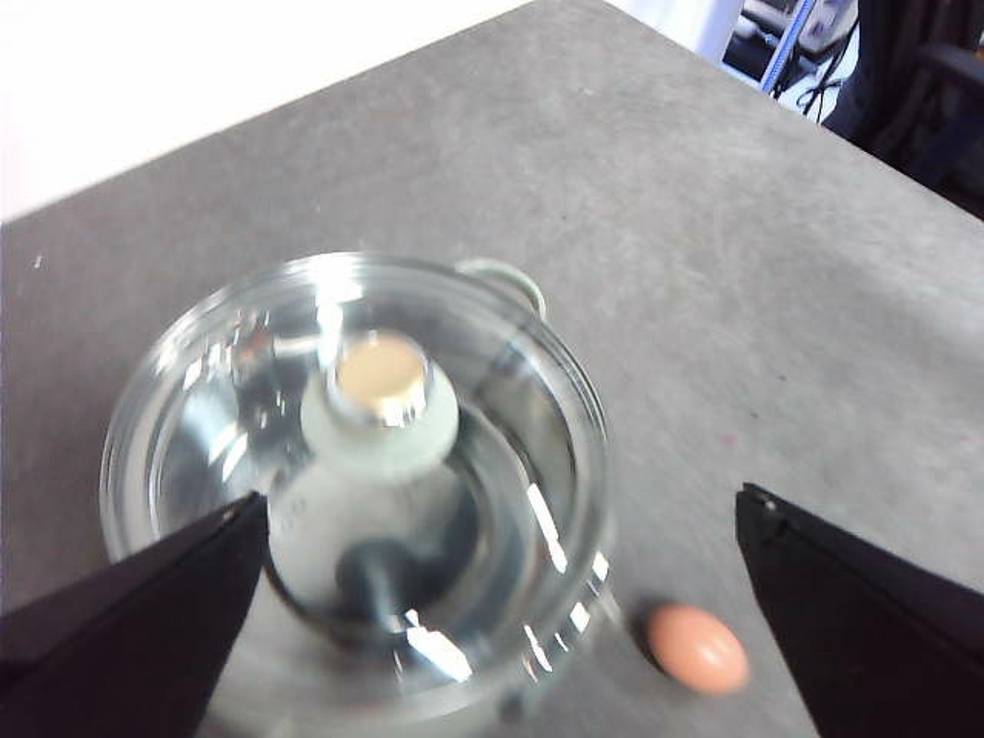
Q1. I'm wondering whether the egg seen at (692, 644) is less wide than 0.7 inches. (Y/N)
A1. N

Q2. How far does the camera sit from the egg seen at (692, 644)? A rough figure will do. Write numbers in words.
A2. Sixteen inches

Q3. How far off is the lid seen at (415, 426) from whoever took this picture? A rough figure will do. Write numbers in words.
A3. Twelve inches

